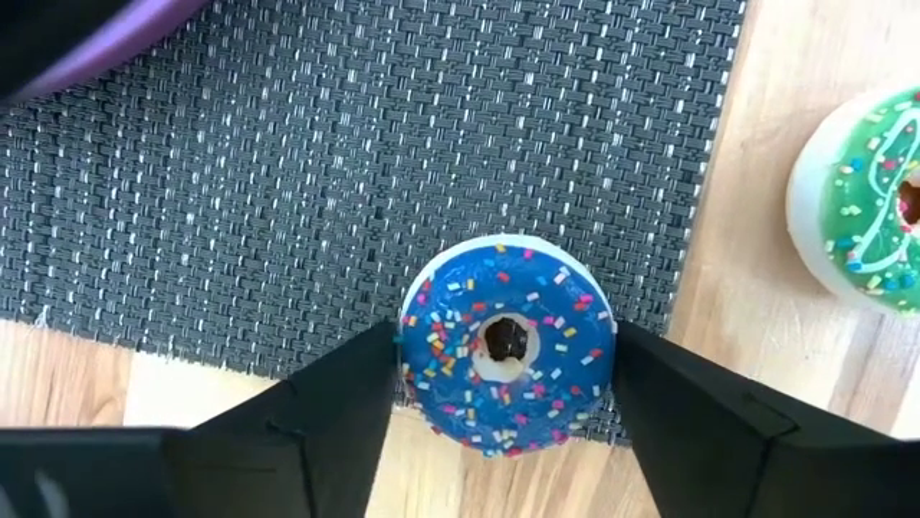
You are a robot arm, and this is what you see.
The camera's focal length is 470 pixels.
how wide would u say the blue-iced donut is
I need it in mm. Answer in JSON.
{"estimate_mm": 45}

